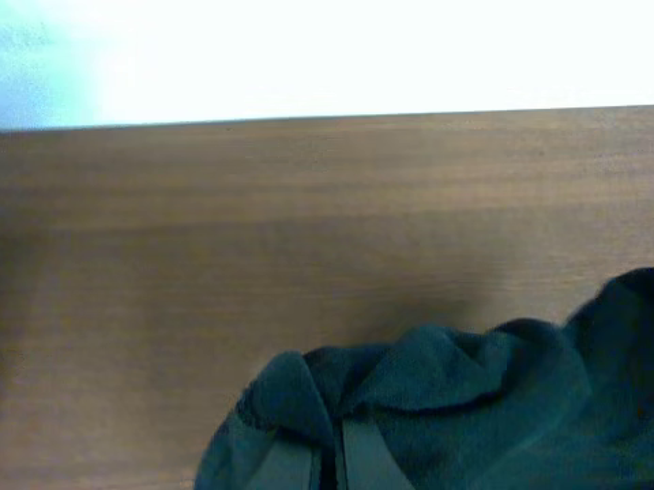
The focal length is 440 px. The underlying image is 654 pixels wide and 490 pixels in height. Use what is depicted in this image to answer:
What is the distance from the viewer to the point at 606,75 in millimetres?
529

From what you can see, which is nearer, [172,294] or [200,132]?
[172,294]

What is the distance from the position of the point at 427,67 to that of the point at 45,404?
0.518 metres

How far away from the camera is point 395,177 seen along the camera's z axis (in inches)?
20.39

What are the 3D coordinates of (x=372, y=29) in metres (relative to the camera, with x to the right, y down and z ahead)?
(0.048, -0.225, 0.458)

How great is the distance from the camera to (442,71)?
51.1cm

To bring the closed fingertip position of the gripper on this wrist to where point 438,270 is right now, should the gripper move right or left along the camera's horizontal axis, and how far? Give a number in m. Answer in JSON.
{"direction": "right", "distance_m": 0.116}

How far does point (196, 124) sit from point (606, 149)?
0.511m

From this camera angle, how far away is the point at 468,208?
0.498 meters

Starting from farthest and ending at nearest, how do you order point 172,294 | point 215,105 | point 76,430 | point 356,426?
point 215,105 → point 172,294 → point 76,430 → point 356,426

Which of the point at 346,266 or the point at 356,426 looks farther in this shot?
the point at 346,266

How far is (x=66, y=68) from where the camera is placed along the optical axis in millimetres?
479

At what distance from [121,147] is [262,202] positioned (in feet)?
0.634

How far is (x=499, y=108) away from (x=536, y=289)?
0.822ft

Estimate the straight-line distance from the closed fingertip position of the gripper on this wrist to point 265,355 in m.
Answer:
0.339

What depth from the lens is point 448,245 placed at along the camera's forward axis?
18.74 inches

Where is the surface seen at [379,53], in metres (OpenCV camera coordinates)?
(0.058, -0.211, 0.486)

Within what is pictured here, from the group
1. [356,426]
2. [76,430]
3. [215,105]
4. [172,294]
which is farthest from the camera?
[215,105]

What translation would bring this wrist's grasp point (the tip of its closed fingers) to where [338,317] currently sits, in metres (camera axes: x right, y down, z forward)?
(0.011, 0.038, 0.344)

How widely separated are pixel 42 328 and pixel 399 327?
1.146ft

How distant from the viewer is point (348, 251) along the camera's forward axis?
1.554 ft

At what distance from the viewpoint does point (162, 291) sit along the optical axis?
1.482 feet

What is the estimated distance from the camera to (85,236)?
482 millimetres

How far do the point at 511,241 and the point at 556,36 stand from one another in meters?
0.229

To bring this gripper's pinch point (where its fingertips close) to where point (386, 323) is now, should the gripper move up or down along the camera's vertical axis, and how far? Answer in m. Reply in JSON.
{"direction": "down", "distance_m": 0.043}

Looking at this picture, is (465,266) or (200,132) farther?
(200,132)

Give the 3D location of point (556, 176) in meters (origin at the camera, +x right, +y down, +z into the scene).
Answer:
(0.273, -0.082, 0.520)
